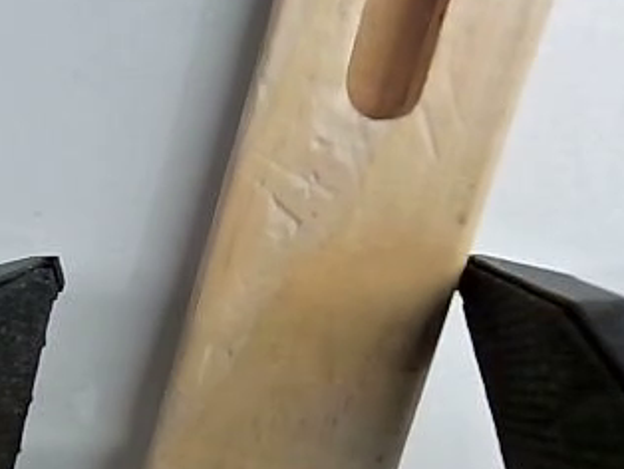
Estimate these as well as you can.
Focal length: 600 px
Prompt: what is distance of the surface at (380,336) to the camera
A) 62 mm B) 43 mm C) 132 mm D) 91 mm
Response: D

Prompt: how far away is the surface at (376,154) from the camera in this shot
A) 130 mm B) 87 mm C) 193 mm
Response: B

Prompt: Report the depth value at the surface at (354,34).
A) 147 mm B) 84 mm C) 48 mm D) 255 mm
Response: B

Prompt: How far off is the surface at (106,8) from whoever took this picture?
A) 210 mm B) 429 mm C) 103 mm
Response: C

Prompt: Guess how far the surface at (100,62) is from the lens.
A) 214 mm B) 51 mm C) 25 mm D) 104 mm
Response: D

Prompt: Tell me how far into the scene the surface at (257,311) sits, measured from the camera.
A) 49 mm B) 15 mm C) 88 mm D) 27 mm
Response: C

